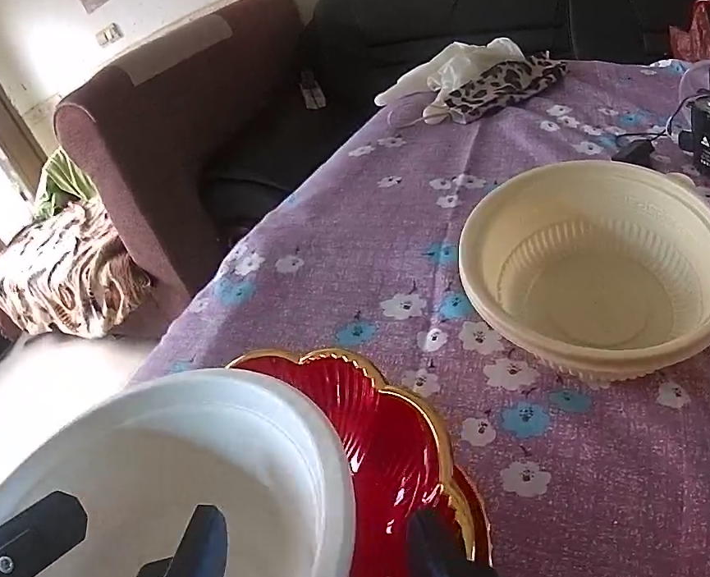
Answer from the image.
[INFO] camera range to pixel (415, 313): 29.9 cm
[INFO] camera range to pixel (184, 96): 128.6 cm
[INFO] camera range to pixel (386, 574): 11.3 cm
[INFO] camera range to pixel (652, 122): 41.2 cm
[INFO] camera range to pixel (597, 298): 25.9 cm
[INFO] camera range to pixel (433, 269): 31.9 cm
